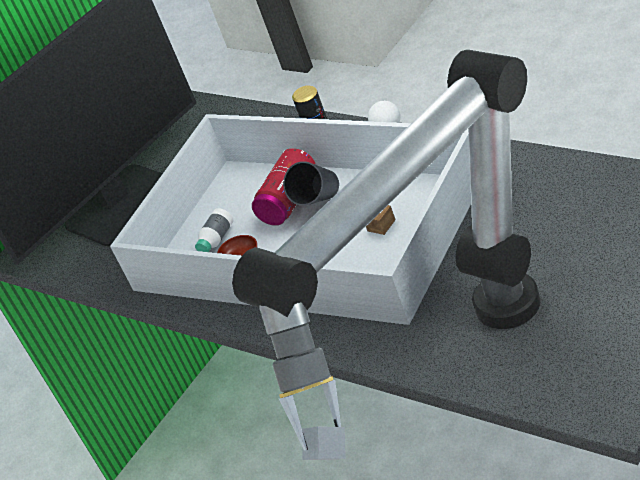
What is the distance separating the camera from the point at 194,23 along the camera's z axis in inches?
192.30

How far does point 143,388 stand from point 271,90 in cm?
137.1

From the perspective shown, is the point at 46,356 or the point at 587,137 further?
the point at 587,137

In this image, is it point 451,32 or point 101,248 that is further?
point 451,32

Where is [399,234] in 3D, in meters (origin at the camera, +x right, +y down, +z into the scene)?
(0.149, -0.010, 2.586)

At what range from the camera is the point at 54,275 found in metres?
2.81

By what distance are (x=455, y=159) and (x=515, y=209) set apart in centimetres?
14.9

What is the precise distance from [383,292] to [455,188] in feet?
0.92

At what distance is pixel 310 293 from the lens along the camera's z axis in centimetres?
203.2

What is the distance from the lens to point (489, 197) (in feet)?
7.25

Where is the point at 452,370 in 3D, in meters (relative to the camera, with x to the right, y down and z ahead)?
(0.220, 0.217, 2.294)

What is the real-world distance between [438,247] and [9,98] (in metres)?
0.87

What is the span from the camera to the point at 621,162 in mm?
2558

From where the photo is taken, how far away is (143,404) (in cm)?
338.4

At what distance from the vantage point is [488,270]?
2253 millimetres

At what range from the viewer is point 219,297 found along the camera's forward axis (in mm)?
2590

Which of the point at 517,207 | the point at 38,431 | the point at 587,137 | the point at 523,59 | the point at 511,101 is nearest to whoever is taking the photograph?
the point at 511,101
